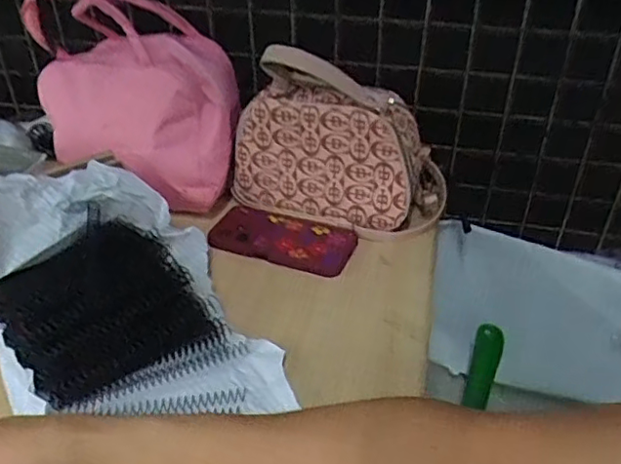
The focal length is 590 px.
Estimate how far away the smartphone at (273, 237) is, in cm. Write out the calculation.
Opposite edges: (217, 222), (351, 256)
Physical size across the view ~ 16.1 cm
Size in the image = sqrt((351 - 217)**2 + (256 - 222)**2) = 138 px
Depth = focal length * physical size / size in the image = 590 * 16.1 / 138 = 68.8 cm
